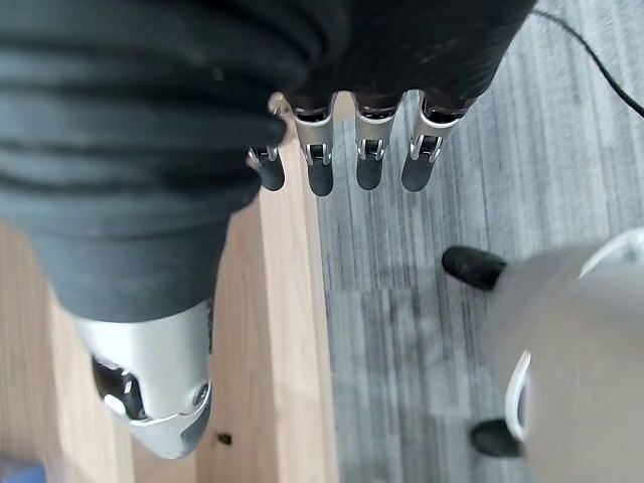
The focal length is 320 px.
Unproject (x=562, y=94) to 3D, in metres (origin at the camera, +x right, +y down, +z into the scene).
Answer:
(0.435, -0.276, 0.537)

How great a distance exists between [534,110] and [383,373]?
56.0 centimetres

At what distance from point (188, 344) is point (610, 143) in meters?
0.71

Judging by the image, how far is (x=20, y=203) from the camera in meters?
0.05

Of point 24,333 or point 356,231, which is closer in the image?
point 24,333

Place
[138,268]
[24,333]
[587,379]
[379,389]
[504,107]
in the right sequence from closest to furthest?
1. [138,268]
2. [587,379]
3. [24,333]
4. [504,107]
5. [379,389]

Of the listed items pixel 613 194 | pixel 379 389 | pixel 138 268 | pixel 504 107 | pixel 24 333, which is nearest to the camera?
pixel 138 268

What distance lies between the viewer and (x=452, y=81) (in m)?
0.08

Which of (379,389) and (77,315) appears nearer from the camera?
(77,315)

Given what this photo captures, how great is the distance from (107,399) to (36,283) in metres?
0.43

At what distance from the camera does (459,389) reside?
0.59 metres

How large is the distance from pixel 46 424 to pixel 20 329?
12.6cm

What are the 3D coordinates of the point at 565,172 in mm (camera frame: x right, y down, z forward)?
(433, -141, 534)

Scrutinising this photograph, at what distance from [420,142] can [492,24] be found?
0.269 feet

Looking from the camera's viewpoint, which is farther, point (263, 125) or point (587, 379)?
point (587, 379)

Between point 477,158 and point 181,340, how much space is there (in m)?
0.65

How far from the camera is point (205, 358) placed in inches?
3.27

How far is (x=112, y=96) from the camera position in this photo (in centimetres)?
4.4

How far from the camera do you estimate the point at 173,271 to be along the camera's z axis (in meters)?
0.06

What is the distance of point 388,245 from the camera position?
2.148 feet

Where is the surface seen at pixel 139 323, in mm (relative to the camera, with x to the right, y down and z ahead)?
(-33, 13, 63)

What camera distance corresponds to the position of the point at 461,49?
2.75 inches

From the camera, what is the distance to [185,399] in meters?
0.08
